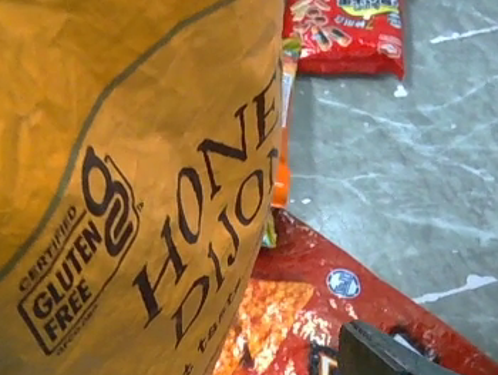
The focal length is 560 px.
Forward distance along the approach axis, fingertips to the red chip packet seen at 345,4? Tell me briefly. Estimated 395 mm.
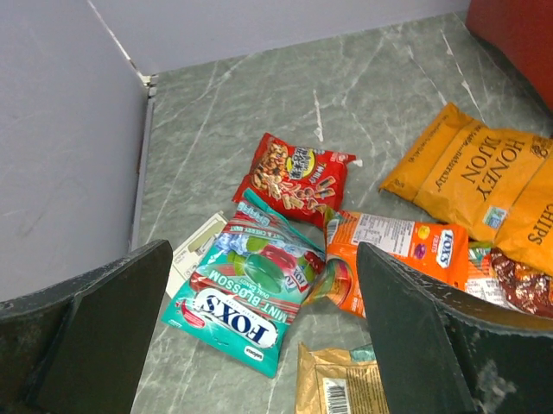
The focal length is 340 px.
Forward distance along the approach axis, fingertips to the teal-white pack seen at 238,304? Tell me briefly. Estimated 74 mm.
